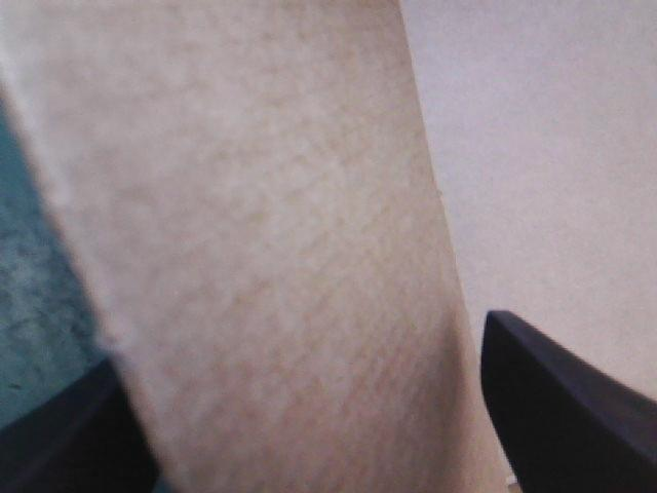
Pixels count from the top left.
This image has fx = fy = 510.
From the lens, pixel column 559, row 364 is about 9.1 cm away.
distance from pixel column 498, row 105 to pixel column 559, row 364 is roughly 9.1 cm
From the viewpoint, pixel column 498, row 105 is farther than pixel column 525, row 434 by approximately 5.9 cm.
The depth of pixel column 55, row 425 is 7.6 cm.
Pixel column 41, row 479 has a depth from the camera of 6.5 cm.
